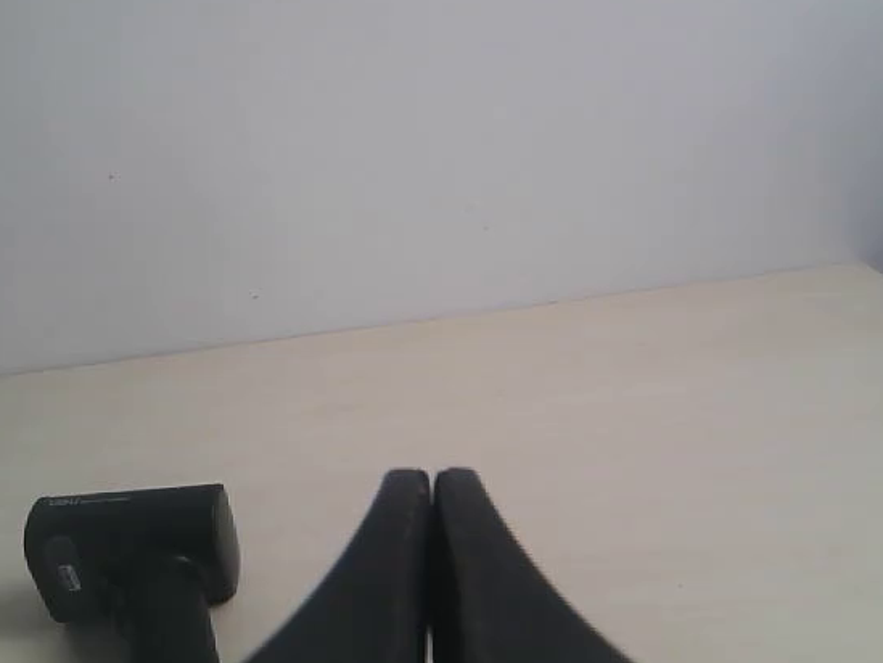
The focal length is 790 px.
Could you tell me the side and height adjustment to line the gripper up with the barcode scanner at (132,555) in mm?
left by 141 mm and down by 179 mm
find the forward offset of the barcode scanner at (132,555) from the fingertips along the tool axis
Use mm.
224 mm
